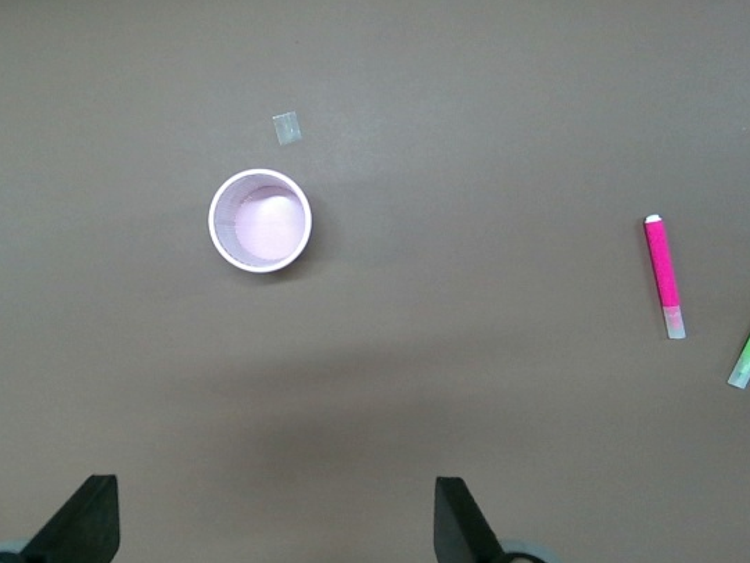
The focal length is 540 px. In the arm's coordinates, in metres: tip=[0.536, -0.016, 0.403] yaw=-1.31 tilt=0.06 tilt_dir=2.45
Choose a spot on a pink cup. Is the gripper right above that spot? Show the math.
Pink cup: at (261, 221)
Going straight down, the gripper lands at: (320, 299)
Offset right in the image ≈ -0.058 m
Offset up in the image ≈ 0.083 m
Image right, in the arm's axes = (cos(yaw), sin(yaw)) = (cos(-1.31), sin(-1.31)) = (0.258, -0.966)
Image up, in the arm's axes = (-sin(yaw), cos(yaw)) = (0.966, 0.258)
Move = offset right × image right + offset up × image up = -0.058 × (0.258, -0.966) + 0.083 × (0.966, 0.258) = (0.065, 0.077) m
New position = tip + move = (0.536, -0.016) + (0.065, 0.077) = (0.601, 0.061) m
Length of the move = √(0.065² + 0.077²) = 0.101 m
Lined up (within 0.02 m)? 0.101 ≥ 0.02, so no
